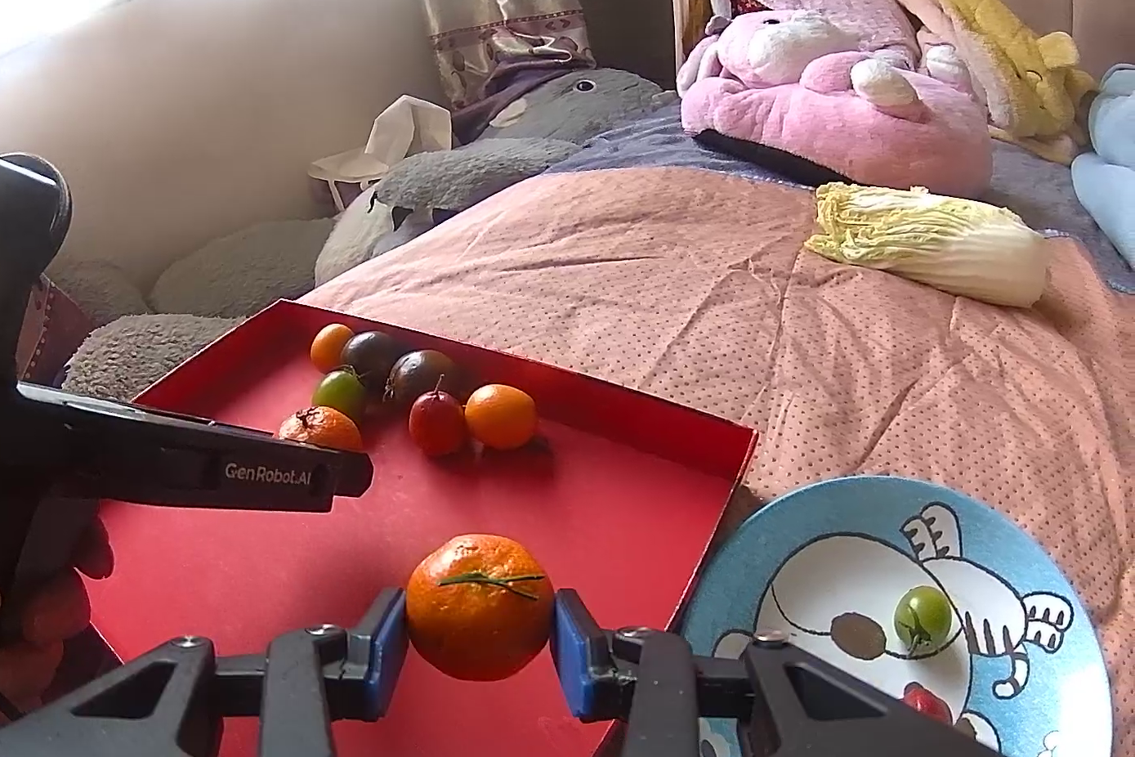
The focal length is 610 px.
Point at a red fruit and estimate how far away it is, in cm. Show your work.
Pixel: (438, 425)
Opposite edges: (430, 391), (443, 455)
Apparent size = √((443 - 430)² + (455 - 391)²) = 65 px
Real size ≈ 3.2 cm
Distance from the camera = focal length · real size / apparent size = 610 · 3.2 / 65 = 30.0 cm
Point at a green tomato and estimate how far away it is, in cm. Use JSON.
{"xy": [923, 617], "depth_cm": 18.8}
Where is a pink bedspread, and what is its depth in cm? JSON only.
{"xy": [678, 285], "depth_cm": 40.6}
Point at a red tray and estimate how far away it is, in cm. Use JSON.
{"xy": [624, 499], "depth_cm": 28.0}
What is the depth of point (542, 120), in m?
1.160
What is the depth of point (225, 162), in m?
1.131
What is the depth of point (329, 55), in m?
1.186
